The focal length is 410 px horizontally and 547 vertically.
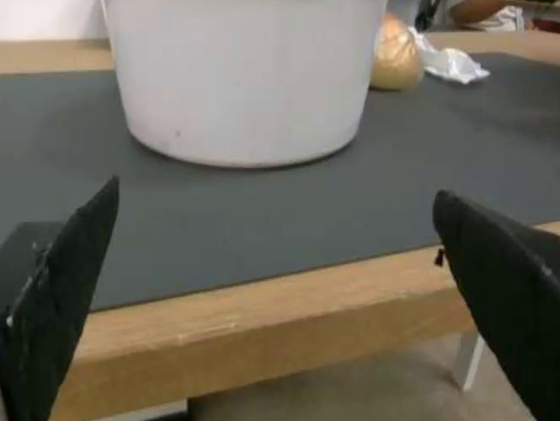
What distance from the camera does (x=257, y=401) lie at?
1.194 m

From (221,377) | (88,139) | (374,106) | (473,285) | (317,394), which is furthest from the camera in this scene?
(317,394)

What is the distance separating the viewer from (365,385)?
127.7cm

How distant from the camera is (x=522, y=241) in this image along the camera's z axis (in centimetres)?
9.7

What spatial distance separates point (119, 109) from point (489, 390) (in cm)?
131.2

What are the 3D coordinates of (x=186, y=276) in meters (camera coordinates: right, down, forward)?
(-0.044, 0.023, 0.193)

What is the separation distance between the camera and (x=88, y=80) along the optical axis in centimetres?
45.9

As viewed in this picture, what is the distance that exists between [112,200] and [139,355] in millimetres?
60

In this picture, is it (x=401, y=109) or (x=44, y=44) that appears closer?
(x=401, y=109)

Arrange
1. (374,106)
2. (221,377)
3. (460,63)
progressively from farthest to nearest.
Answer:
(460,63)
(374,106)
(221,377)

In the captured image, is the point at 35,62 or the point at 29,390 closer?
the point at 29,390

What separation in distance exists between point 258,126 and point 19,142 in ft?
0.650

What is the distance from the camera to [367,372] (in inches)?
51.85

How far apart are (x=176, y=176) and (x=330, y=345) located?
5.56 inches

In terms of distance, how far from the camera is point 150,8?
23.0cm

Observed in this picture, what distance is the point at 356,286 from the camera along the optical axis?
19.8cm

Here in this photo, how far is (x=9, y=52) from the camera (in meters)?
0.587

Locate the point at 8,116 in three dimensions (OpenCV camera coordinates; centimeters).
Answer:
(-25.0, -6.5, 35.3)

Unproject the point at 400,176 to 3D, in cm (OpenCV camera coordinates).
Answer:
(8.5, -1.8, 29.6)

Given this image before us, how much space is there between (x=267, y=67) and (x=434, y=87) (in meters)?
0.314

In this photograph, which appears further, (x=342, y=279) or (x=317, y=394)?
(x=317, y=394)

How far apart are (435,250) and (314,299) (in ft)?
0.253

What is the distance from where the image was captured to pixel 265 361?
0.180m
